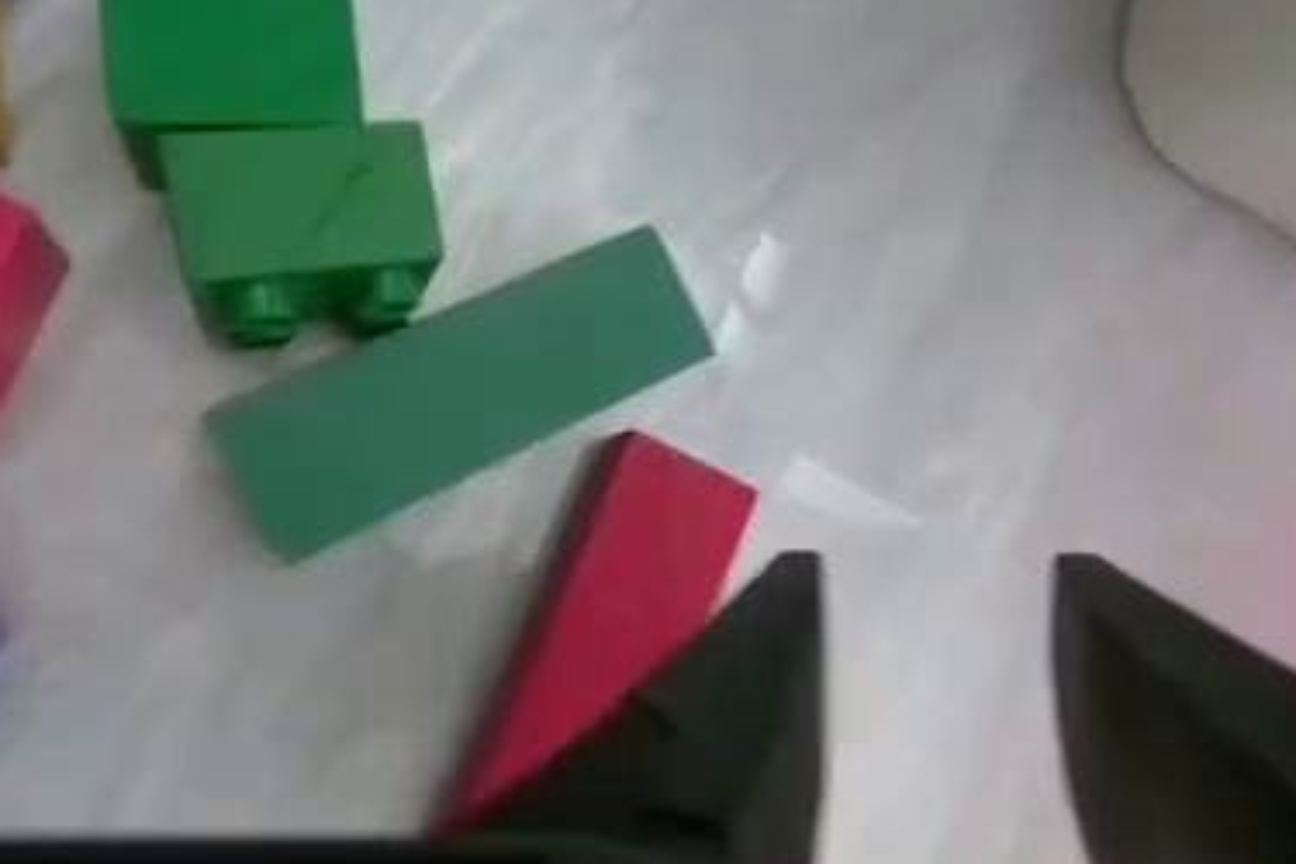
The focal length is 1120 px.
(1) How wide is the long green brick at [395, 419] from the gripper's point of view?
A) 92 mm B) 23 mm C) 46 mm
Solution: B) 23 mm
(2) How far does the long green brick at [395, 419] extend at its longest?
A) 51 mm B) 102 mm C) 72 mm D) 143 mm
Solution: C) 72 mm
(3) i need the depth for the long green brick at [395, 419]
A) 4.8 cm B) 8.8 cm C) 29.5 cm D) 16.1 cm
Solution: D) 16.1 cm
